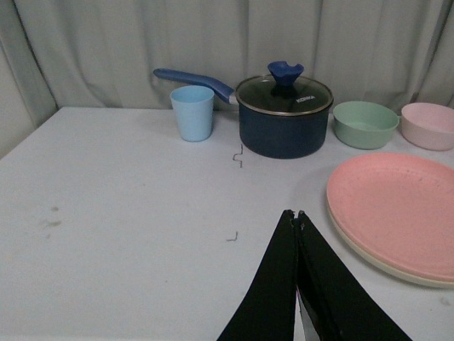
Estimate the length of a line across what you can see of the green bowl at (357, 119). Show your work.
Real size ≈ 11.3 cm
Edges: (334, 125), (398, 125)
Apparent size = 398 − 334 = 64 px
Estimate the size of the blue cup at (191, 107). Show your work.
Real size ≈ 10.3 cm
Edges: (191, 85), (191, 141)
Apparent size = 141 − 85 = 56 px
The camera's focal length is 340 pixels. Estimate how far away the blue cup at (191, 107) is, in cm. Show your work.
Distance = focal length × real size ÷ apparent size = 340 × 10.3 ÷ 56 = 62.5 cm
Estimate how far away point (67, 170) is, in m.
0.55
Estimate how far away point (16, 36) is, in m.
0.60
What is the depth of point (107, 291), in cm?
36.4
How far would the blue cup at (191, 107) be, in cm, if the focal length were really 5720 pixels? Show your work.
Distance = focal length × real size ÷ apparent size = 5720 × 10.3 ÷ 56 = 1052.1 cm
